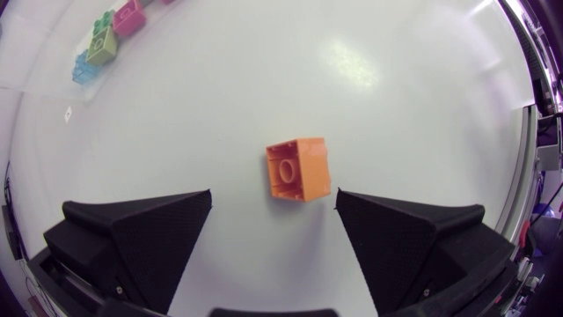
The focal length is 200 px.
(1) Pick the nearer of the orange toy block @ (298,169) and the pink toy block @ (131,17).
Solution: orange toy block
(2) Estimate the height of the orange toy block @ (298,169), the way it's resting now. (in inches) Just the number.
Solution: 1.3
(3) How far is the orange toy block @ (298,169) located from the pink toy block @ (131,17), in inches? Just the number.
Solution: 7.8
